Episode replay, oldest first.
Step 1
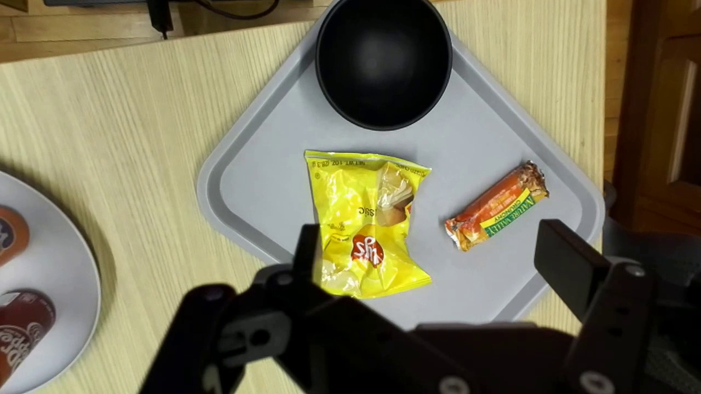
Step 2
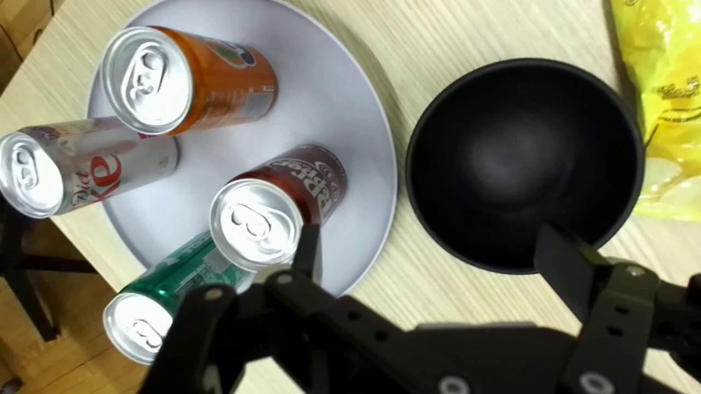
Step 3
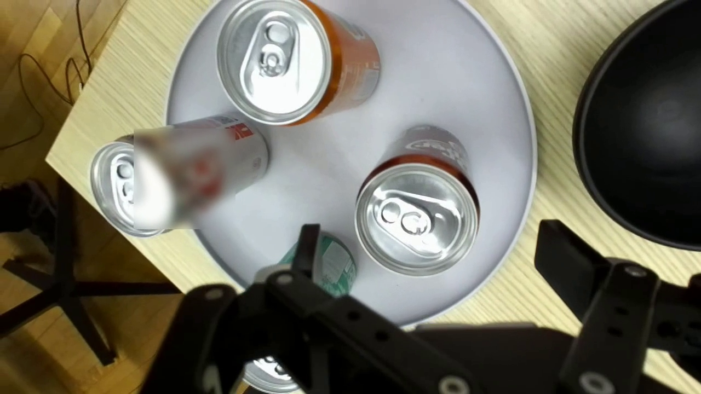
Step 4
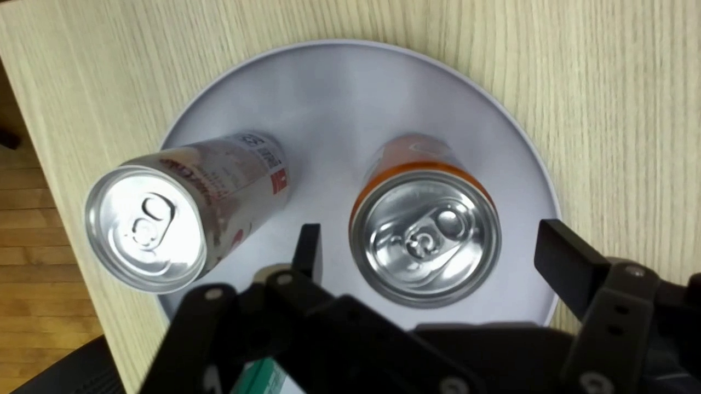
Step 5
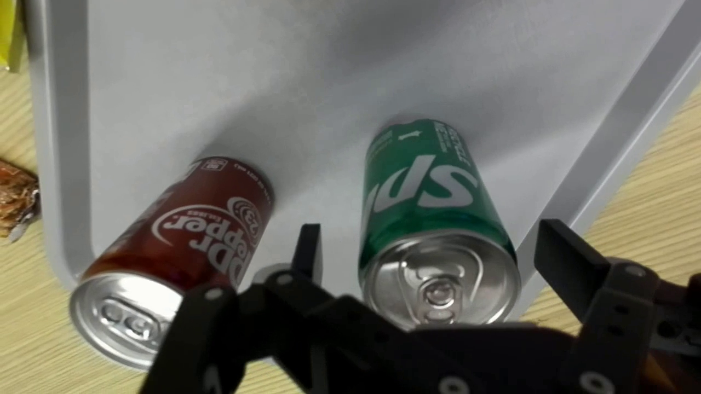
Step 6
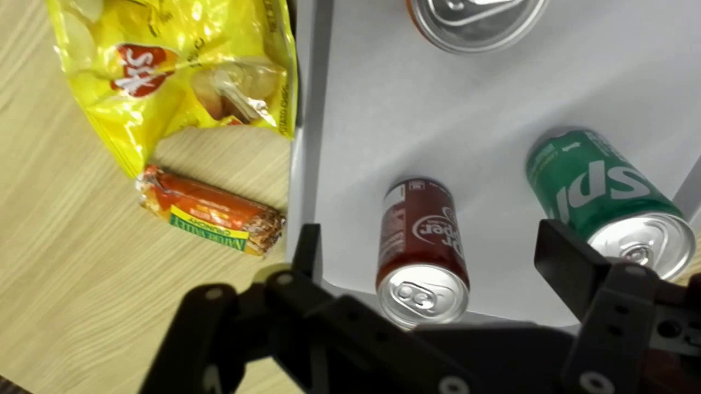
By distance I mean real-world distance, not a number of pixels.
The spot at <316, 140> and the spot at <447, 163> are 10 cm apart.
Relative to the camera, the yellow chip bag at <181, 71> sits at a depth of 26 cm.
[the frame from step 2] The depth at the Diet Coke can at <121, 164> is 27 cm.
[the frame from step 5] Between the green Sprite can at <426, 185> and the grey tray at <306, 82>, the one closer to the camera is the green Sprite can.
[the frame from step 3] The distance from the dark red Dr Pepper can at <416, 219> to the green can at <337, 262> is 12 cm.
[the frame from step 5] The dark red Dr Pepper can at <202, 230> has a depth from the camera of 17 cm.
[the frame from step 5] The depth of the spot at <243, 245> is 19 cm.
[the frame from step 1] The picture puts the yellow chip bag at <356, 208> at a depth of 41 cm.
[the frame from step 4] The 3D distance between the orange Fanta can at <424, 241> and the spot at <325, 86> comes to 13 cm.
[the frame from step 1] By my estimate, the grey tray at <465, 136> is 44 cm from the camera.
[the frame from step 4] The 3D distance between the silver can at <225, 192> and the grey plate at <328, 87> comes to 10 cm.
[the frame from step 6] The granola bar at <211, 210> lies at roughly 33 cm from the camera.
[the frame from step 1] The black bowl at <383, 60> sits 40 cm from the camera.
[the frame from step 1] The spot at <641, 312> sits 9 cm from the camera.
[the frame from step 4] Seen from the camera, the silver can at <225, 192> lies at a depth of 17 cm.
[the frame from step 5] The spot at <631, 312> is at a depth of 9 cm.
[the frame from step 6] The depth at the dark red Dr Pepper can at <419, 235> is 25 cm.
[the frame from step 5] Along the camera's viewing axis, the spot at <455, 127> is 22 cm out.
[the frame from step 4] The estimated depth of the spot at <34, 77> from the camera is 26 cm.
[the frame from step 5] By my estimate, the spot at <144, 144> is 23 cm from the camera.
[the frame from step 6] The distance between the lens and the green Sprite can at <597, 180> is 22 cm.
